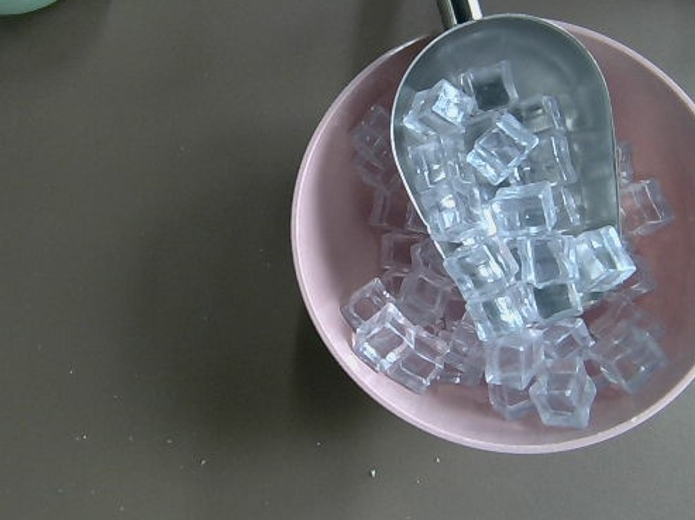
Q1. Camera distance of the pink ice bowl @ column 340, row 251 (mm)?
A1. About 347 mm.

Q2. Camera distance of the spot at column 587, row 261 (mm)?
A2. About 294 mm.

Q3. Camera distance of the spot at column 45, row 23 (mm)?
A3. About 424 mm.

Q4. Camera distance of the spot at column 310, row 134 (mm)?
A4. About 405 mm.

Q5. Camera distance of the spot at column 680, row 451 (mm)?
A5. About 369 mm.

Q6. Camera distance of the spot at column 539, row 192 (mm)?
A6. About 291 mm.

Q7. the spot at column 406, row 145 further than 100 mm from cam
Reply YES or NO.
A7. YES.

